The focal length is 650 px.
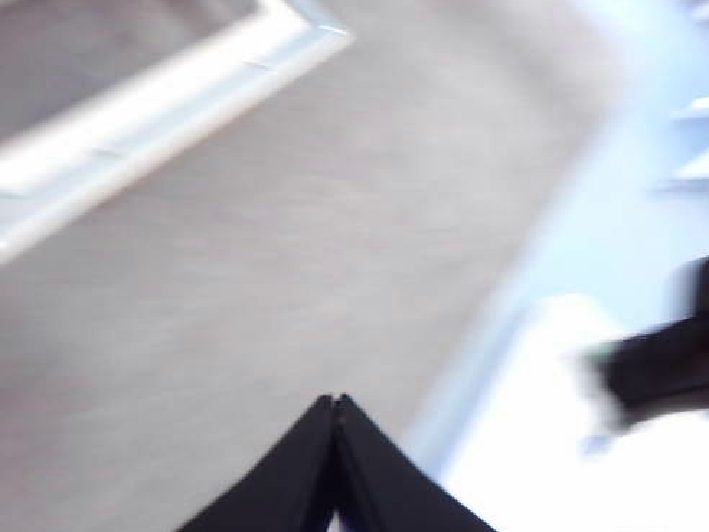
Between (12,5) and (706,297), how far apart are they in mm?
471

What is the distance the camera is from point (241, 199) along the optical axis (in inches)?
16.44

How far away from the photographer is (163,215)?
386mm

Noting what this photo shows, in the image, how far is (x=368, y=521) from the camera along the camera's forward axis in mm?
85

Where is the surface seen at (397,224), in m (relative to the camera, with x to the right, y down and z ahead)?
(0.031, -0.030, 0.473)

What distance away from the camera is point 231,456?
1.114 ft

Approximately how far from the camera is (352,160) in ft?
1.576

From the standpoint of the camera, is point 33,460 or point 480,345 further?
point 480,345

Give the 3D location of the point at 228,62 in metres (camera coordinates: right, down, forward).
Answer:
(-0.083, -0.134, 0.434)

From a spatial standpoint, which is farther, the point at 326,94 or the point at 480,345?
the point at 326,94

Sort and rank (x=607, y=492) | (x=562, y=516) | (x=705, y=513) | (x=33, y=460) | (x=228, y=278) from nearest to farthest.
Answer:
(x=33, y=460) → (x=228, y=278) → (x=562, y=516) → (x=607, y=492) → (x=705, y=513)

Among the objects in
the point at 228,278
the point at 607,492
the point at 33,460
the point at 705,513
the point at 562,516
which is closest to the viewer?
the point at 33,460

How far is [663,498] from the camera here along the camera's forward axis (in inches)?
18.79

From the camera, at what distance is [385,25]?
1.869ft

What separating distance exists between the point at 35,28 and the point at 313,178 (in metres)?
0.195

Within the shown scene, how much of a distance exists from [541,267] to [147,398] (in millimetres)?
328

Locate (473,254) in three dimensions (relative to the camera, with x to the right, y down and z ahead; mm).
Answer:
(89, -9, 496)

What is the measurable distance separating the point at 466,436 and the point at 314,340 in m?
0.116

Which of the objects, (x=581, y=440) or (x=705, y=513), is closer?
(x=581, y=440)

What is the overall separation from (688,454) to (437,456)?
0.236 m

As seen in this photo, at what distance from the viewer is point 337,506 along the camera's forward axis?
114 mm

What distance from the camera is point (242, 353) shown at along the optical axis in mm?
369

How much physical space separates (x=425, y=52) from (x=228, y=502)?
0.543 metres
